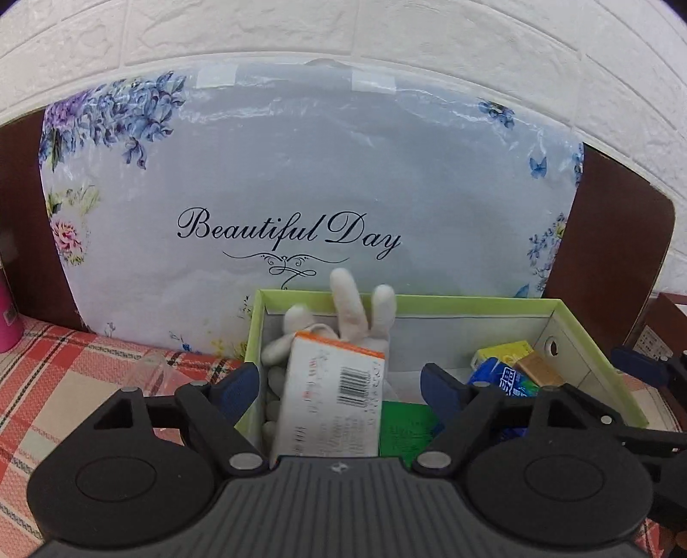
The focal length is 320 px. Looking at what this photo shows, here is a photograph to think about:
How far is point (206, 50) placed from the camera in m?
0.173

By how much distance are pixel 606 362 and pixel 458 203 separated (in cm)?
18.3

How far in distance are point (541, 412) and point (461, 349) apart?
20.5 centimetres

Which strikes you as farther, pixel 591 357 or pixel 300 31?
pixel 591 357

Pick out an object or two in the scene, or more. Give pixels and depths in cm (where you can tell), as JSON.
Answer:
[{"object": "green box", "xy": [588, 347], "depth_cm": 21.1}, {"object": "green pack", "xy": [406, 429], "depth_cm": 20.2}, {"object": "white glove", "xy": [357, 309], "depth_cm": 22.3}, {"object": "white medicine carton", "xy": [331, 399], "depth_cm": 13.2}, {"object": "plaid tablecloth", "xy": [52, 386]}]

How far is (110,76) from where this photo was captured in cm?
17.0

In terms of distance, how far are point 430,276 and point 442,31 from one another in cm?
19.7

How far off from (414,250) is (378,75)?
0.132 m

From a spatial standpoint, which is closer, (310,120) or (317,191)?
(310,120)

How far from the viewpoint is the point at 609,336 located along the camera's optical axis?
296mm

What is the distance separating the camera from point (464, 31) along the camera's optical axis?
0.547 ft

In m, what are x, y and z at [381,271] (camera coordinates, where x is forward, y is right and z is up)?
(0.247, 0.033, 0.015)

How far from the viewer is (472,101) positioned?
0.594ft

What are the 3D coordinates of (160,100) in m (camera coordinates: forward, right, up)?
(0.172, -0.128, 0.136)

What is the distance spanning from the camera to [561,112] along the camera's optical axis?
19.4cm

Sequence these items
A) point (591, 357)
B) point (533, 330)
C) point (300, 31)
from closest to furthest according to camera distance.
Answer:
point (300, 31)
point (591, 357)
point (533, 330)

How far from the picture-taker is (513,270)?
0.812 ft

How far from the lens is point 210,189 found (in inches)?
8.28
